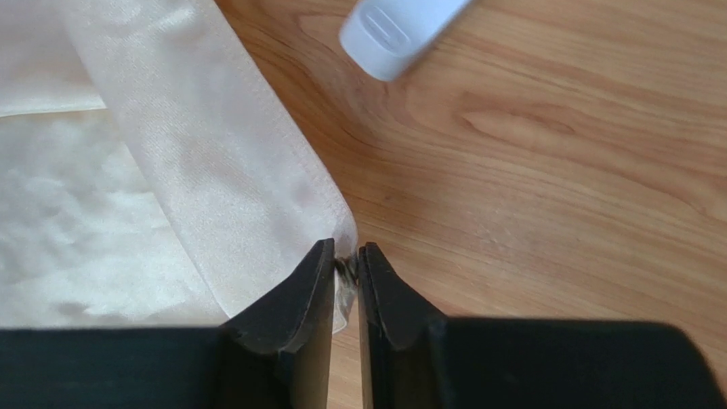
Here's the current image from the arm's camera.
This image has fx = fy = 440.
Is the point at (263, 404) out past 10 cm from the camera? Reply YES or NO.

NO

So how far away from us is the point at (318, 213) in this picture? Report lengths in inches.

That's 7 in.

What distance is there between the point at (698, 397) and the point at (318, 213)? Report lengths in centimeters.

The distance is about 15 cm.

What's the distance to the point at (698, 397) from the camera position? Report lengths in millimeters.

Estimated at 32 mm.

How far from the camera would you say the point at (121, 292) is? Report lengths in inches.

The point at (121, 292) sits about 9 in away.

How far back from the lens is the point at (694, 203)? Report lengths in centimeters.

It's 19 cm away.

